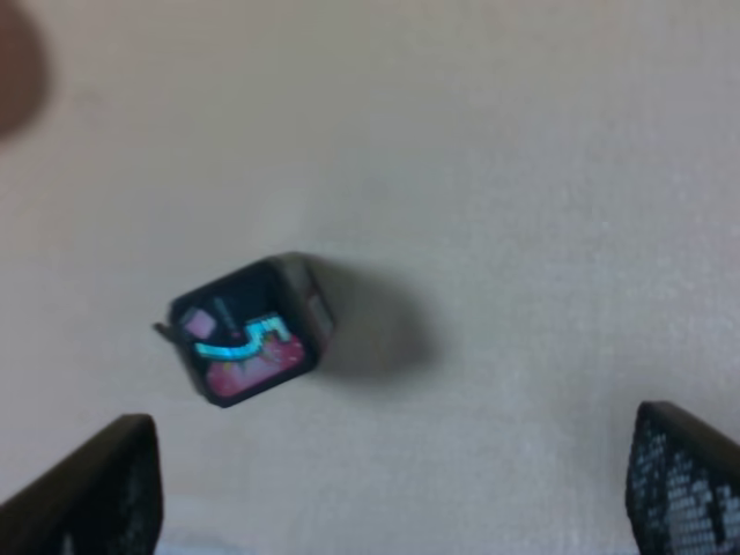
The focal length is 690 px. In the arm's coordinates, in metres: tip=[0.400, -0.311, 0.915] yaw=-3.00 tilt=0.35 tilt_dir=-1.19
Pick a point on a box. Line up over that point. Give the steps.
Box: pixel (245, 334)
Spot straight below the gripper: (414, 330)
Error right in the image ≈ -0.053 m
Error up in the image ≈ 0.009 m
Image right, in the arm's axes = (cos(yaw), sin(yaw)) = (cos(-3.00), sin(-3.00)) = (-0.990, -0.141)
Image up, in the arm's axes = (-sin(yaw), cos(yaw)) = (0.141, -0.990)
Move = error right × image right + error up × image up = -0.053 × (-0.990, -0.141) + 0.009 × (0.141, -0.990) = (0.054, -0.001) m
Target = tip + move = (0.400, -0.311) + (0.054, -0.001) = (0.454, -0.312) m
Length of the move = √(0.054² + (-0.001)²) = 0.054 m
Already lined up (within 0.02 m)? 0.054 ≥ 0.02, so no
